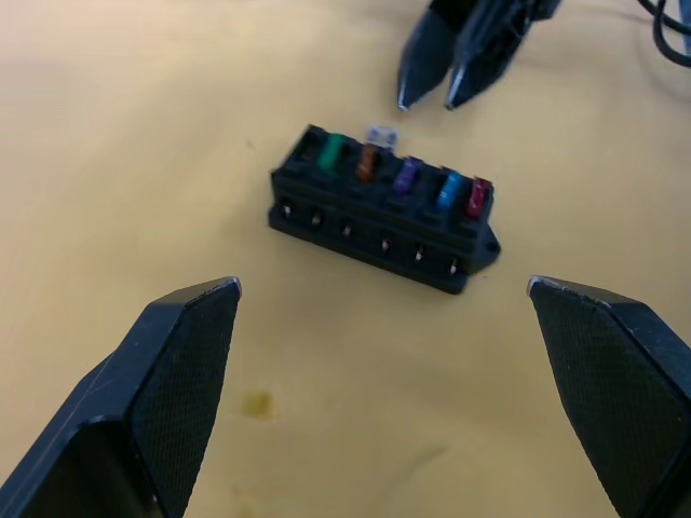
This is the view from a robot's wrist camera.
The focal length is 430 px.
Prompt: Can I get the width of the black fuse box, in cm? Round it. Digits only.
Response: 5

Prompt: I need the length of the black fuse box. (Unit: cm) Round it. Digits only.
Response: 10

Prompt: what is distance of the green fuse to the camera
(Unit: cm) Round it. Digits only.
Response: 18

